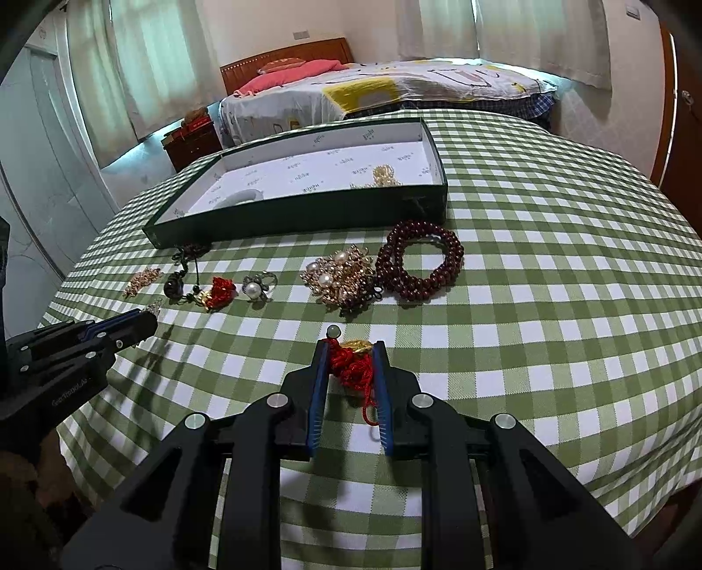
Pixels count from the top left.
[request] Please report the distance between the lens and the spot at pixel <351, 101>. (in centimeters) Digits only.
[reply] 58.6
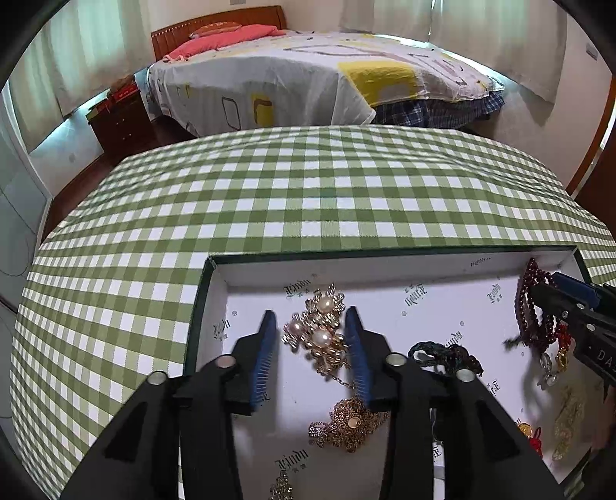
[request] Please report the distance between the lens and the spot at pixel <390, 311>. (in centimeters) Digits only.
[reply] 13.9
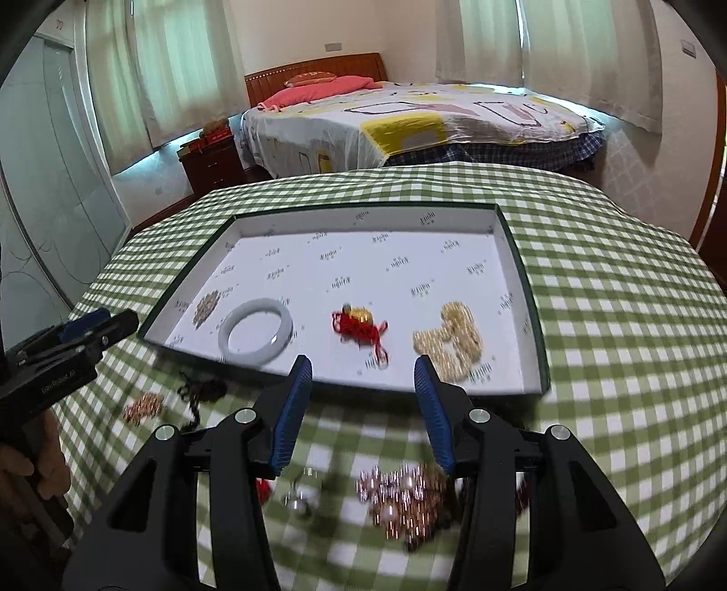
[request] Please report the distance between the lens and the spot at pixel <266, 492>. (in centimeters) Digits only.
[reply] 13.2
